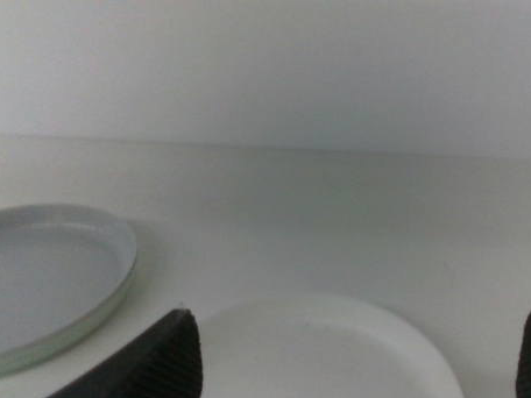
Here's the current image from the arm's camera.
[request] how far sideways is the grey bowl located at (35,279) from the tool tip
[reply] Estimate: 23 centimetres to the left.
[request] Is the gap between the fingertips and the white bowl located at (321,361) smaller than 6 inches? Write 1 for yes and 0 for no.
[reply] 0
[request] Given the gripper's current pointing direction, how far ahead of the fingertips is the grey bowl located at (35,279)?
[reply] 26 centimetres from the fingertips.
